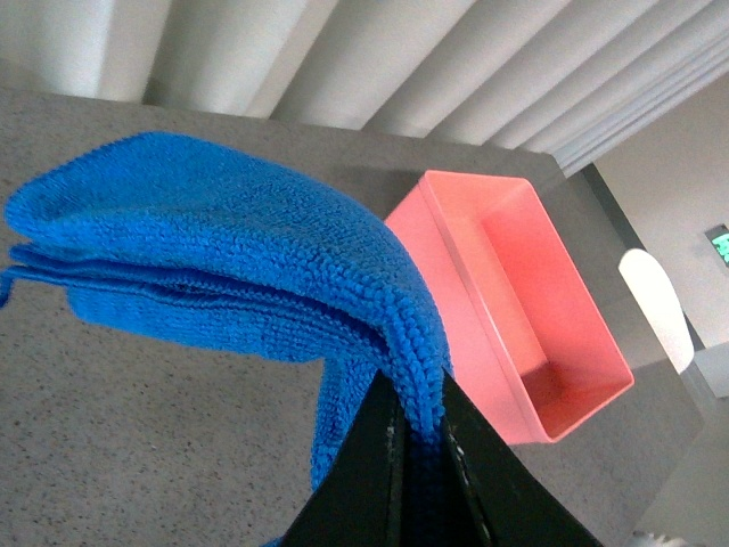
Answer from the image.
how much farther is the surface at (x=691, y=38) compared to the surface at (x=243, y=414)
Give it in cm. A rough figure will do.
41 cm
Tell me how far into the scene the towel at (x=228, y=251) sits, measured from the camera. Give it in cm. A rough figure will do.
10 cm
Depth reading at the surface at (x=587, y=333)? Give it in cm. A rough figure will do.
65 cm
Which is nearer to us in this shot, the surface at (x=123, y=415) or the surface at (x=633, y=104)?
The surface at (x=123, y=415)
